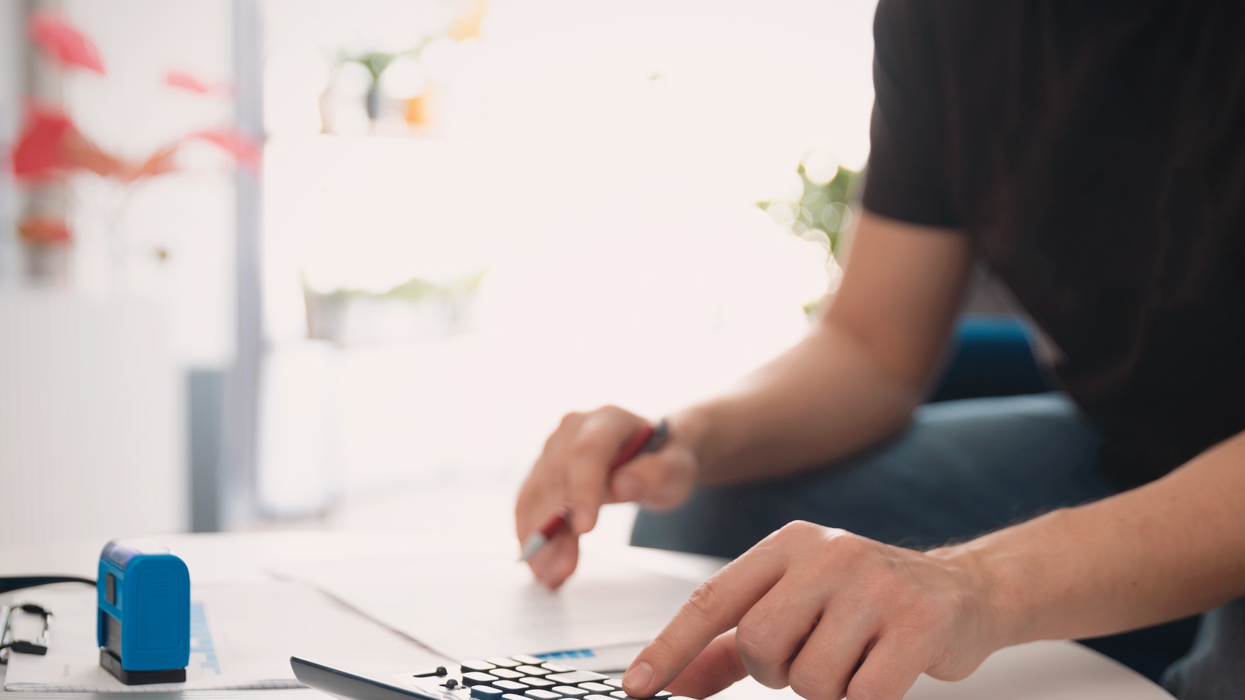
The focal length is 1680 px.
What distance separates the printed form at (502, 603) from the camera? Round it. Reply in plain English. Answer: About 90cm.
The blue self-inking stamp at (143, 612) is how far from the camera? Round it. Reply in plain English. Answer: About 71cm from the camera.
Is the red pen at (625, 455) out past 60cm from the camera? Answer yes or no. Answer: Yes
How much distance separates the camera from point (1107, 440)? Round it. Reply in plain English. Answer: Maybe 127cm.
